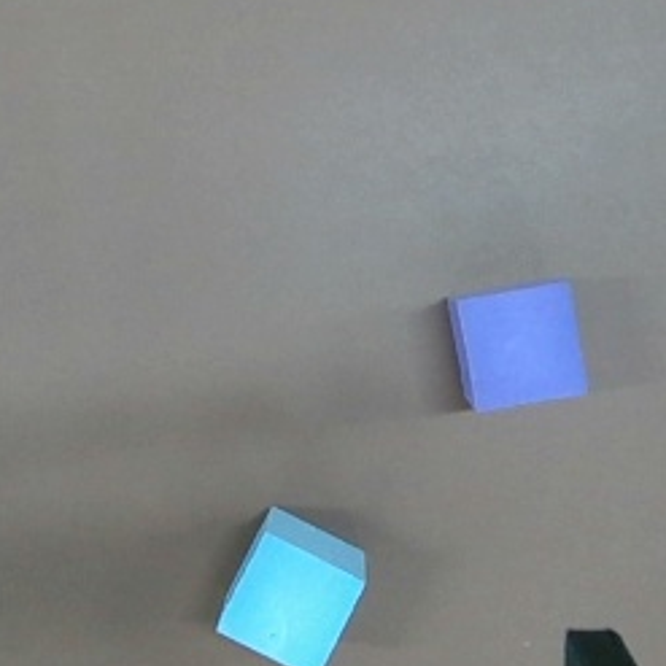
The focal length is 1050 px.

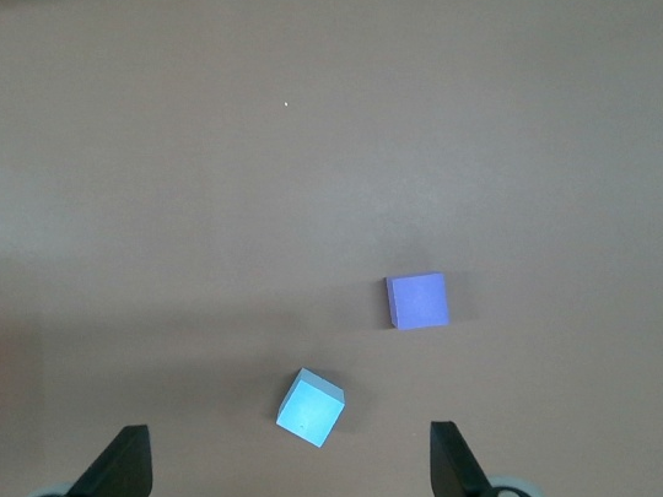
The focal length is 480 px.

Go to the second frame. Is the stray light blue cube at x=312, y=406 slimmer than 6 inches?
yes
